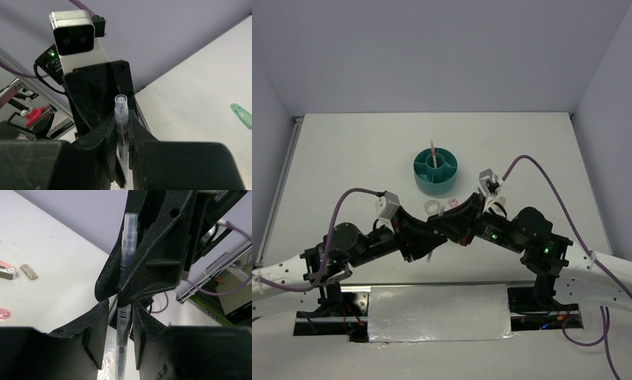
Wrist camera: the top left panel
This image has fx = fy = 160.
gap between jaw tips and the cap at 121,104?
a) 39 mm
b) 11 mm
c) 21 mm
a

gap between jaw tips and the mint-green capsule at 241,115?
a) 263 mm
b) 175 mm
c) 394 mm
c

